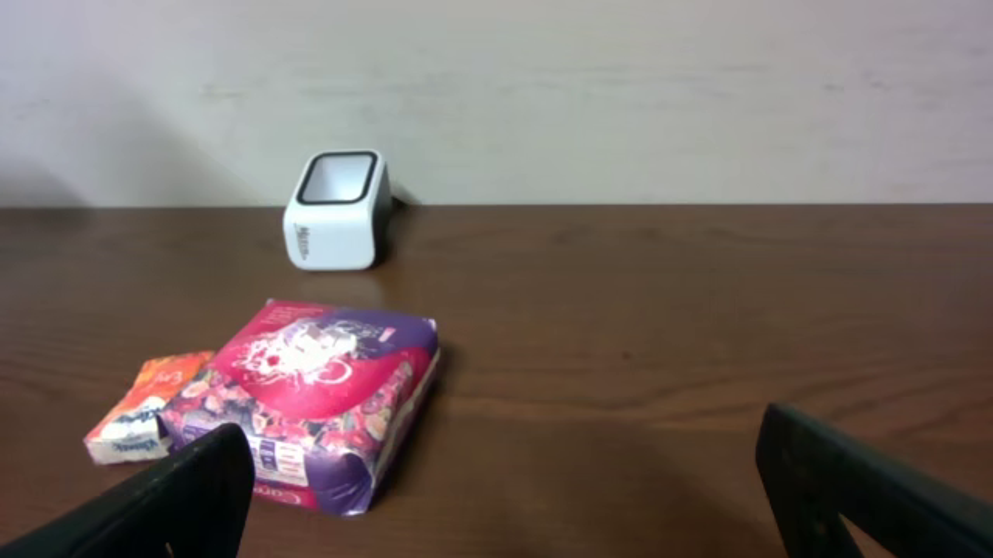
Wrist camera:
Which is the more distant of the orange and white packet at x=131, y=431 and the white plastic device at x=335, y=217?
The more distant is the white plastic device.

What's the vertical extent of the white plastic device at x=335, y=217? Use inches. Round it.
Its top is 3 in up.

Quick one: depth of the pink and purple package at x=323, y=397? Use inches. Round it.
Around 10 in.

